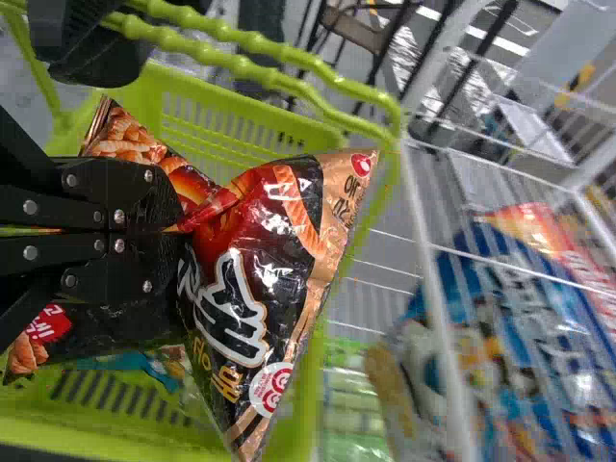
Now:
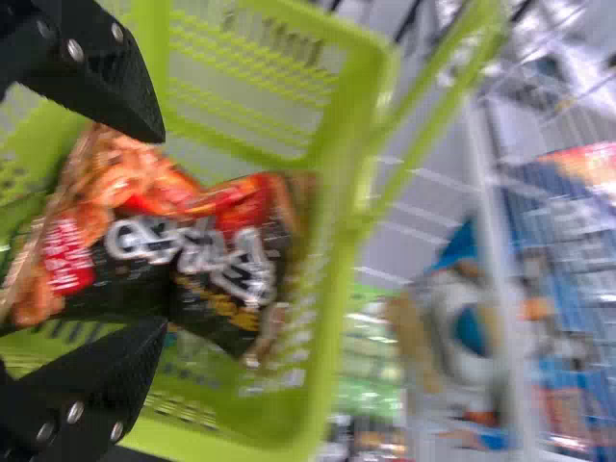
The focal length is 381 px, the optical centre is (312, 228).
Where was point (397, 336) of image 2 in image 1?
[375, 385]
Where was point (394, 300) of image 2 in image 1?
[371, 352]
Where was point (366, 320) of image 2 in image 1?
[350, 373]
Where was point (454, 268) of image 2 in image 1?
[418, 318]
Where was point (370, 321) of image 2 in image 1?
[354, 375]
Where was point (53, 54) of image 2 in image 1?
on the gripper
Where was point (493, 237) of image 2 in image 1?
[436, 293]
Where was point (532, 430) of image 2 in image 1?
[474, 451]
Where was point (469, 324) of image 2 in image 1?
[437, 369]
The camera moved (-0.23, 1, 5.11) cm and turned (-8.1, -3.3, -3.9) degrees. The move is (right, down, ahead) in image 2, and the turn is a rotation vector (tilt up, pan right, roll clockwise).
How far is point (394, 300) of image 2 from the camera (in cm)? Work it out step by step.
Match in image 1: (371, 352)
Lens distortion: small
Without the rotation = (371, 352) rotated by (8.1, 3.3, 3.9) degrees = (385, 300)
Shift in x = 385 − 394 = -9 px, too small to triangulate
Depth by eye ≈ 48.5 cm
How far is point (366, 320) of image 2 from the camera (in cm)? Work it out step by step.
Match in image 1: (350, 373)
Lens distortion: small
Without the rotation = (350, 373) rotated by (8.1, 3.3, 3.9) degrees = (362, 318)
Shift in x = 362 − 366 = -4 px, too small to triangulate
Depth by eye ≈ 66.4 cm
